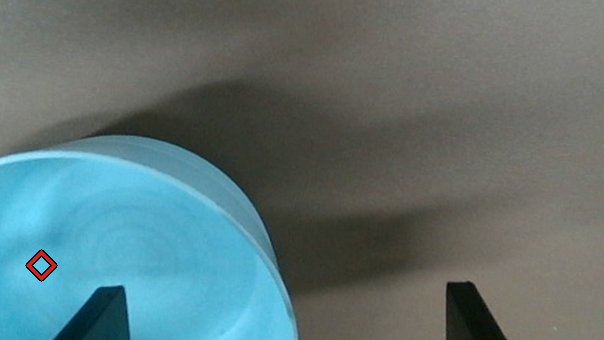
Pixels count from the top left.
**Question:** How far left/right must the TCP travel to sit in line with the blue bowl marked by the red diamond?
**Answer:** 4 inches left to line up with the blue bowl marked by the red diamond.

